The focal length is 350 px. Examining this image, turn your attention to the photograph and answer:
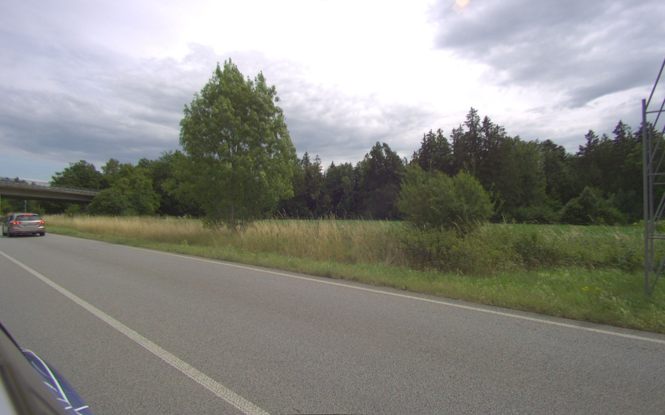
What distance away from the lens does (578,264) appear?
905 centimetres

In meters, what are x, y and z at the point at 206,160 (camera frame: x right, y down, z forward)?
(-6.75, -2.51, 19.36)

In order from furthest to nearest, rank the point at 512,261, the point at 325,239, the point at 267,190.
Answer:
the point at 267,190 > the point at 325,239 > the point at 512,261

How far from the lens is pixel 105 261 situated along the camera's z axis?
10715 millimetres

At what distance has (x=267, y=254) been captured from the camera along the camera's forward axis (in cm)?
1186

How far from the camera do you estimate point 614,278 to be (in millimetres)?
7032

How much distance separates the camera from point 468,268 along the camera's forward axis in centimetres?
851

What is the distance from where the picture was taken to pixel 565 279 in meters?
6.79

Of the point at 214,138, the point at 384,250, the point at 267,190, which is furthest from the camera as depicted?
the point at 214,138

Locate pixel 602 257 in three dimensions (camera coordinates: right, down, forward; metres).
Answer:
(6.88, 1.23, 8.64)

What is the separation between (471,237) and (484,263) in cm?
175

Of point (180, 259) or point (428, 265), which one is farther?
point (180, 259)

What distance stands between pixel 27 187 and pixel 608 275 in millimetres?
85839

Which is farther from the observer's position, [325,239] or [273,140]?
[273,140]

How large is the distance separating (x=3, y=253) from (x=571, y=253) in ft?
63.6

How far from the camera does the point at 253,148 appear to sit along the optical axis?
22.0 meters

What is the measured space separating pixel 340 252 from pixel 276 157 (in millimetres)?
12425

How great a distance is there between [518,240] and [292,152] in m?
12.7

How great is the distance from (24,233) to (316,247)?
18994mm

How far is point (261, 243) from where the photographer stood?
1356 cm

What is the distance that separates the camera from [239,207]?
2205cm

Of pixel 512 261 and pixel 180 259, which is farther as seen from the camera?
pixel 180 259

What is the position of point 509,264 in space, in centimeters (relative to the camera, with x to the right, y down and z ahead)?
(440, 136, 837)
